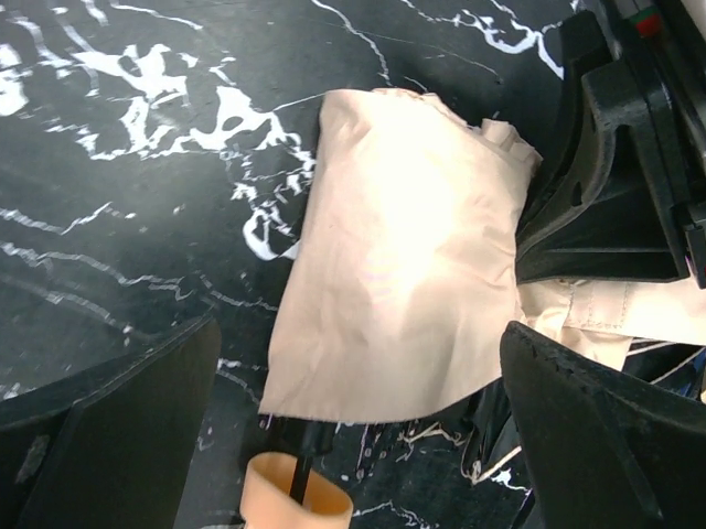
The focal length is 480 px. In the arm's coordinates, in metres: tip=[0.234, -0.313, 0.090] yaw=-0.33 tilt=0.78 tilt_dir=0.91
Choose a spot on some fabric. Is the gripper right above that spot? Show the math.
Fabric: pixel (400, 265)
Where the gripper would land: (343, 315)
Gap right in the image ≈ 0.019 m
Gap up in the image ≈ 0.017 m
Image right, in the arm's axes = (cos(yaw), sin(yaw)) = (cos(-0.33), sin(-0.33)) = (0.946, -0.324)
Image up, in the arm's axes = (-sin(yaw), cos(yaw)) = (0.324, 0.946)
Move = gap right × image right + gap up × image up = 0.019 × (0.946, -0.324) + 0.017 × (0.324, 0.946) = (0.023, 0.010) m
Goal = tip + move = (0.234, -0.313) + (0.023, 0.010) = (0.257, -0.303) m
Distance to move = √(0.023² + 0.010²) = 0.025 m
Lined up (within 0.02 m)? 0.025 ≥ 0.02, so no
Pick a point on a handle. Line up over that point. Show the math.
Handle: pixel (296, 501)
Where the gripper would land: (343, 315)
Gap right in the image ≈ -0.014 m
Gap up in the image ≈ -0.083 m
Image right, in the arm's axes = (cos(yaw), sin(yaw)) = (cos(-0.33), sin(-0.33)) = (0.946, -0.324)
Image up, in the arm's axes = (-sin(yaw), cos(yaw)) = (0.324, 0.946)
Move = gap right × image right + gap up × image up = -0.014 × (0.946, -0.324) + (-0.083) × (0.324, 0.946) = (-0.040, -0.074) m
Goal = tip + move = (0.234, -0.313) + (-0.040, -0.074) = (0.194, -0.387) m
Distance to move = √((-0.040)² + (-0.074)²) = 0.084 m
Already lined up (within 0.02 m)? 0.084 ≥ 0.02, so no
